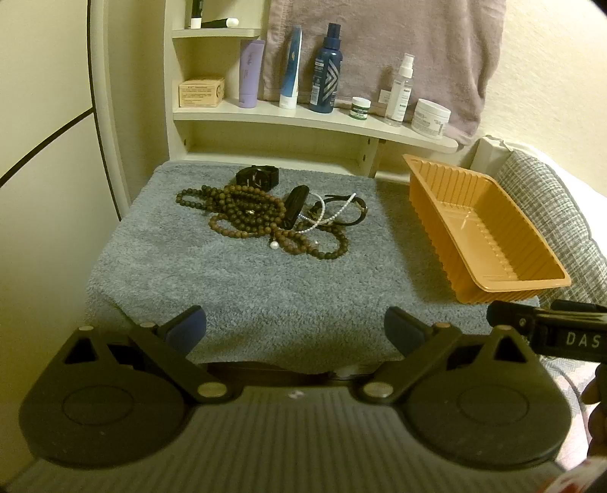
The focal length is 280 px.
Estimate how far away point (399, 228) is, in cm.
37.2
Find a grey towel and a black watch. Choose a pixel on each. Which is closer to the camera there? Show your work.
Grey towel: pixel (247, 288), depth ≈ 27.1 cm
Black watch: pixel (257, 177), depth ≈ 37.7 cm
Compare the depths: 27.1 < 37.7
Answer: grey towel
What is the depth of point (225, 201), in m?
0.336
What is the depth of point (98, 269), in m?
0.254
